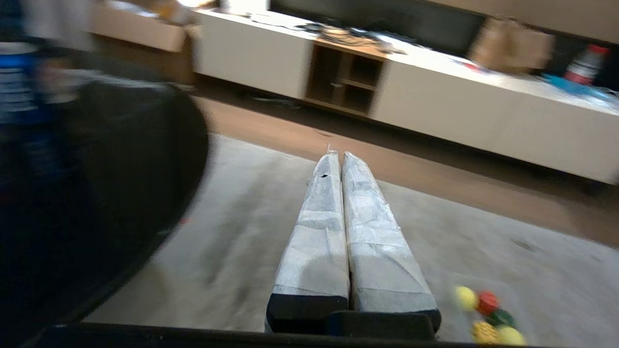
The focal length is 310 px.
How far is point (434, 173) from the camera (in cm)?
147.3
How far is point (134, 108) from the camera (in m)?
0.646
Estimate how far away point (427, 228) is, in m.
1.149
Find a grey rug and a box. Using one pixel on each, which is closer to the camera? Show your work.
Grey rug: pixel (200, 288), depth: about 81.3 cm
Box: pixel (142, 40), depth: about 164.9 cm
Comparison: 81.3 < 164.9
Closer to the camera: grey rug
